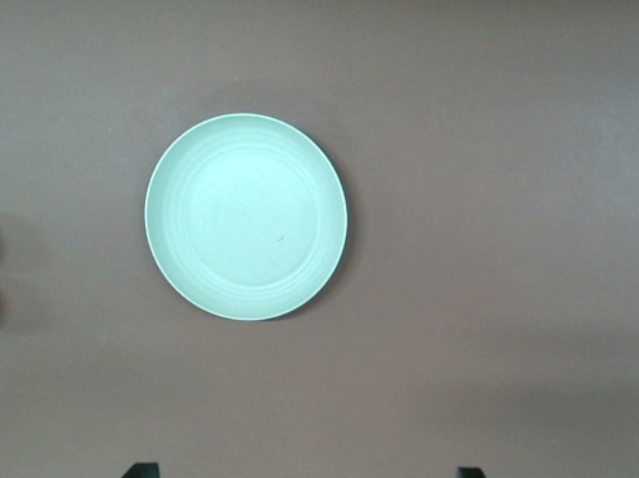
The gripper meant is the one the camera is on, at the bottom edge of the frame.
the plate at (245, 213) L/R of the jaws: Left.
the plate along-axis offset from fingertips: 16.6 in.
